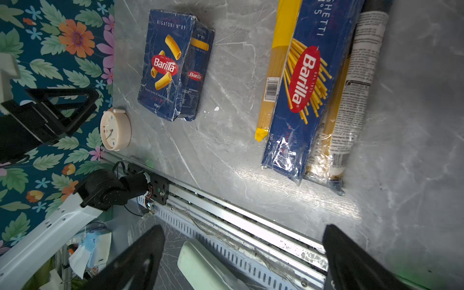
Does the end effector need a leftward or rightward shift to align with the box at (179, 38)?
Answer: left
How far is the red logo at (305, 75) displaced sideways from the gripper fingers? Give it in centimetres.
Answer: 8.6 to the right
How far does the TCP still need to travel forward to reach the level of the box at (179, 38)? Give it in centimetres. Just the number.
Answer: 32.5
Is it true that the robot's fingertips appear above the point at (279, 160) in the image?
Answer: no
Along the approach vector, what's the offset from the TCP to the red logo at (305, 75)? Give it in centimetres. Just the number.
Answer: 17.0
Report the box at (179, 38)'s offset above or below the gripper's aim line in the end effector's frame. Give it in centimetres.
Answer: 11.2 up
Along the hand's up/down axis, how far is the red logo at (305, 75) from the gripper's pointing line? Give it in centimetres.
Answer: 6.2 up
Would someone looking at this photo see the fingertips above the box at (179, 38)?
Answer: no
